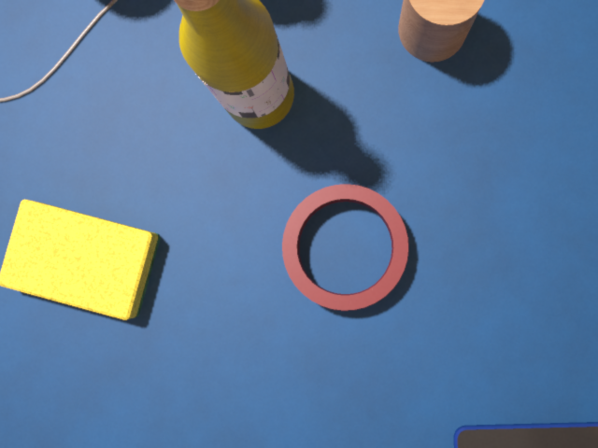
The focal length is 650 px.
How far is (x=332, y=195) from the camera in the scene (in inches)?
20.09

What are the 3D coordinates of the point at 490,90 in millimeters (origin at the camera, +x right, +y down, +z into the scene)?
(158, -111, 529)

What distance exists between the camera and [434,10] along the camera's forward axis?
45.3cm

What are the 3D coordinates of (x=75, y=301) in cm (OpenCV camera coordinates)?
(-17.6, 6.1, 51.9)

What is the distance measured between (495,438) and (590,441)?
74 mm

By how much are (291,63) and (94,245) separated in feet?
0.716

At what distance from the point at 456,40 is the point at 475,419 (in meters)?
0.299

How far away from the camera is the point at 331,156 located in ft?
1.761

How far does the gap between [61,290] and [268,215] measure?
174 mm

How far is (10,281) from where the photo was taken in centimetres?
52.5

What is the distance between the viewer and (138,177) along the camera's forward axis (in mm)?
549

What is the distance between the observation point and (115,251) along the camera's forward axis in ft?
1.703

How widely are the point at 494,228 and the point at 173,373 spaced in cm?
28.8

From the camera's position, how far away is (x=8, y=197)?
55.7cm

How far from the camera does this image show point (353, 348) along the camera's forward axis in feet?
1.723

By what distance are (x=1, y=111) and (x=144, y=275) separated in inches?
7.50

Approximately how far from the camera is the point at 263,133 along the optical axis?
21.36 inches

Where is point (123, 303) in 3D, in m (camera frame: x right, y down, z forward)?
(-0.137, 0.063, 0.516)
